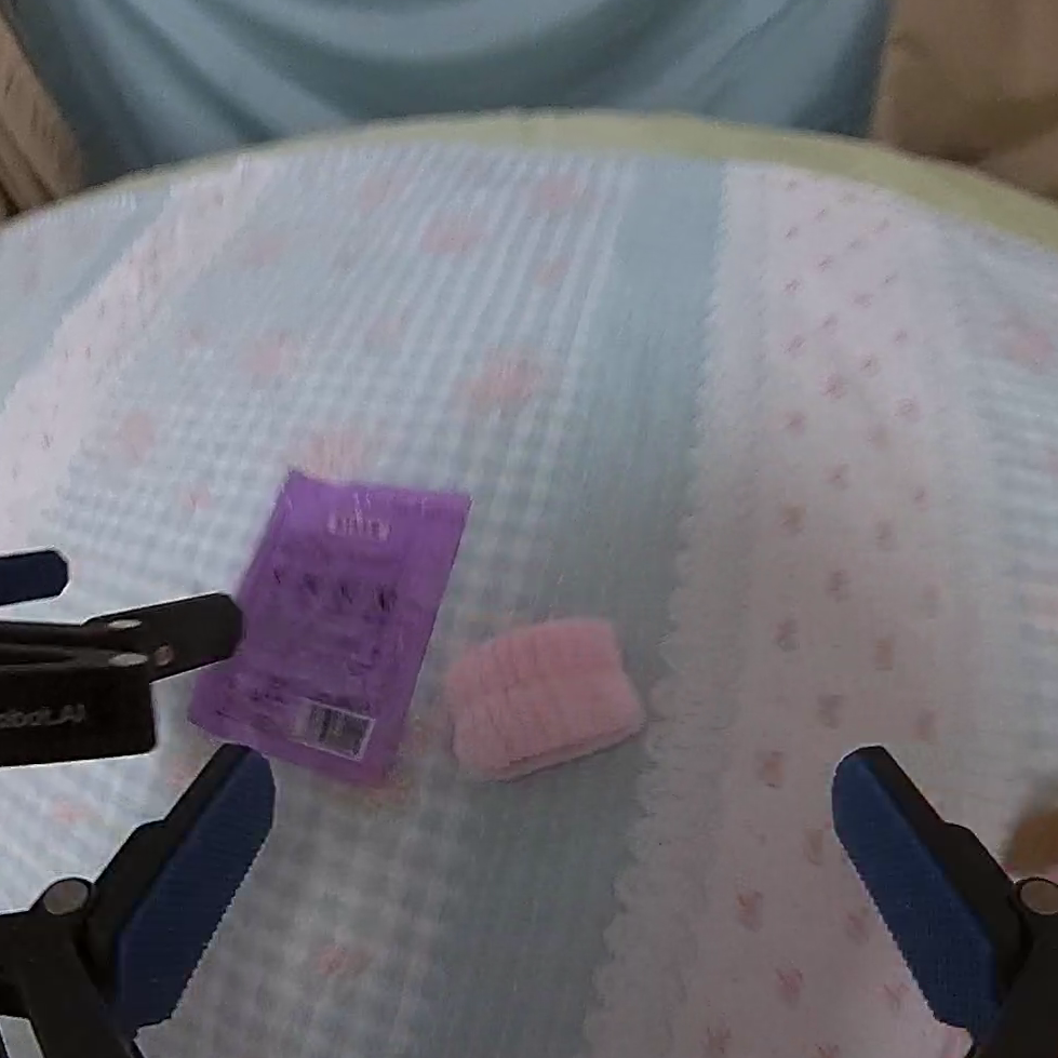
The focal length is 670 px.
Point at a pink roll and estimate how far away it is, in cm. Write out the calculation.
Position in the image: (540, 696)
Endpoints: (448, 724), (625, 668)
Size in the image = √((625 − 448)² + (724 − 668)²) = 186 px
True size ≈ 7.4 cm
Depth = focal length × true size / size in the image = 670 × 7.4 / 186 = 26.7 cm
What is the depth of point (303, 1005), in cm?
22.0
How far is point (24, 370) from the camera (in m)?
0.437
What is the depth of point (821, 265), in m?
0.373
